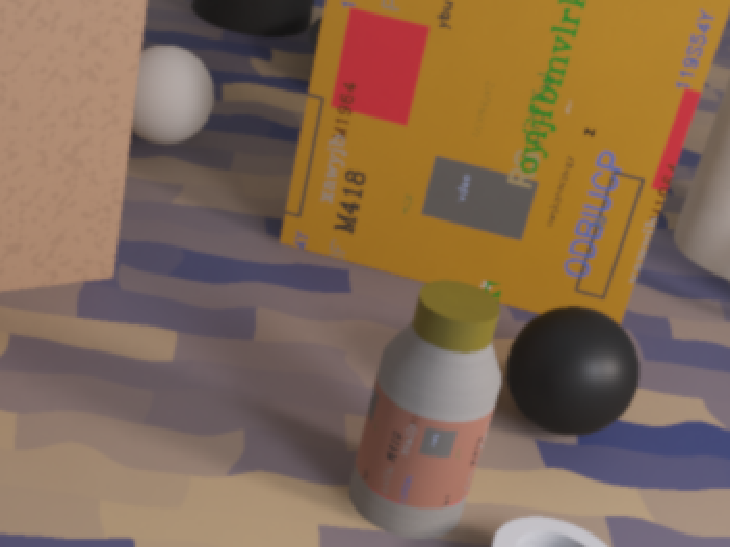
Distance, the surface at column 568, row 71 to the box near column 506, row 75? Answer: 29 millimeters
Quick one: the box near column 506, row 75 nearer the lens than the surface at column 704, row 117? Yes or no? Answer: yes
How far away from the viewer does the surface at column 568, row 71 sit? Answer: 666 millimeters
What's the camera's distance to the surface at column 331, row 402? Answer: 617 millimeters
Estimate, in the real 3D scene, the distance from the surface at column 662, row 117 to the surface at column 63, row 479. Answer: 323 millimeters
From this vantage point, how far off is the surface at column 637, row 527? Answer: 583 millimeters
